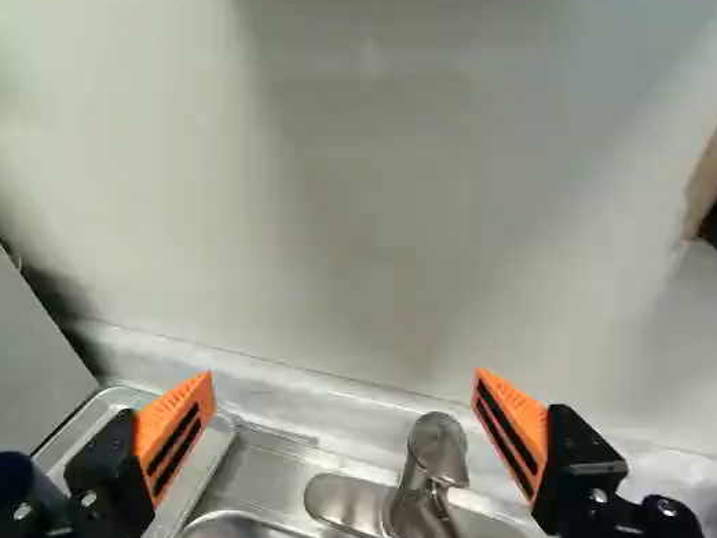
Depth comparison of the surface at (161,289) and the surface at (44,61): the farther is the surface at (161,289).
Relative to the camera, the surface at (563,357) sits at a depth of 32.9cm.
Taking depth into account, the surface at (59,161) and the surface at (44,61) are 9.7cm apart.
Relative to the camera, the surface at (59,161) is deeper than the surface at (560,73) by 12.1cm.
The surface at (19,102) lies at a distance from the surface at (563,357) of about 59.2cm.
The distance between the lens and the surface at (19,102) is 31.5cm.
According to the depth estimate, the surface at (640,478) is 35.3cm from the camera.
